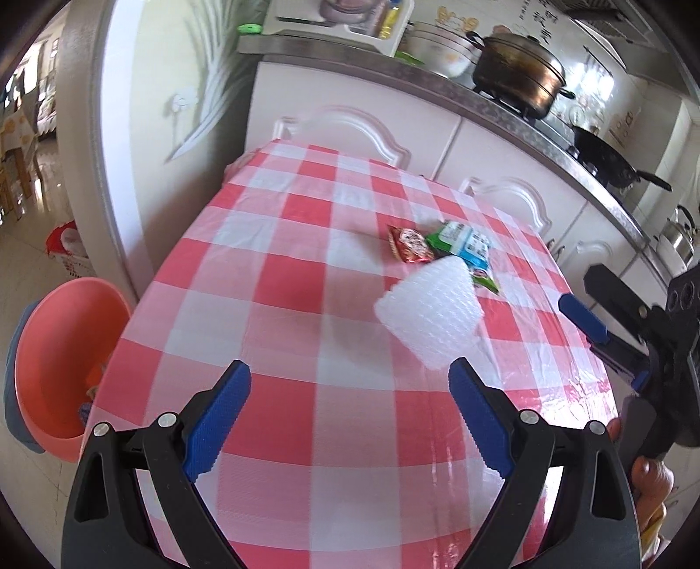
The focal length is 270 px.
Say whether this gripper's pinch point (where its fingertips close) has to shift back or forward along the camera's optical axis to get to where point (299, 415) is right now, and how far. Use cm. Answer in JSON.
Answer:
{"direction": "forward", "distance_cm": 2.3}

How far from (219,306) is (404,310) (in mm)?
137

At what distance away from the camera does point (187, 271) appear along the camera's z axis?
0.645 ft

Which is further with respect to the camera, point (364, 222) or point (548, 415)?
point (364, 222)

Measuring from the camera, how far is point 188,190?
1.527ft

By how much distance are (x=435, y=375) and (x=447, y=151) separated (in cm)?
45.0

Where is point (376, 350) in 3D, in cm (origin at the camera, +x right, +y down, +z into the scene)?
(1.9, 4.7, 20.1)

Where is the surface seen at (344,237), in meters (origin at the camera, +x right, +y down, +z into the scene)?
(-0.008, -0.054, 0.280)

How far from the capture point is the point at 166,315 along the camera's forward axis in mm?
166

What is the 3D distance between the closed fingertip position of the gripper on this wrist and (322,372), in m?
0.056

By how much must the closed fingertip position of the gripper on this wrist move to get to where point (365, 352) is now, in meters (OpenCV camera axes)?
(0.010, 0.012, 0.067)

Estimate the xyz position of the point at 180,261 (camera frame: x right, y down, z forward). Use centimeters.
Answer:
(-15.0, -2.4, 20.1)

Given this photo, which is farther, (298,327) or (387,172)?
(387,172)

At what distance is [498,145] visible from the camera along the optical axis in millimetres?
431

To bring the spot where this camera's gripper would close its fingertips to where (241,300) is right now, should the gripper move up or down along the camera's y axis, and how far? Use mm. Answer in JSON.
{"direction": "up", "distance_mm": 26}

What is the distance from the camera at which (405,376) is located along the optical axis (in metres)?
0.192

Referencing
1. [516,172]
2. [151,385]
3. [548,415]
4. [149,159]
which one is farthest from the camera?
[516,172]

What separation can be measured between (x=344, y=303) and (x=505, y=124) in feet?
1.527

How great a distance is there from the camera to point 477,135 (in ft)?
1.396

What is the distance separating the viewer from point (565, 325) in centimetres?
30.4

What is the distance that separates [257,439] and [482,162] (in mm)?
583

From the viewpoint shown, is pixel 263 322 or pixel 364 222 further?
pixel 364 222

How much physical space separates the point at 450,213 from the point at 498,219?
5.77 inches

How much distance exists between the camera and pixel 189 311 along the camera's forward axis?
0.574 ft

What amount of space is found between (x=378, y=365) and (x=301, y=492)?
0.106 metres

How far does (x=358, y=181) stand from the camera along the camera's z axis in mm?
380

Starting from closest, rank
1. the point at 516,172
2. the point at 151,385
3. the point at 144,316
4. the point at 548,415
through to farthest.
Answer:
the point at 151,385, the point at 144,316, the point at 548,415, the point at 516,172
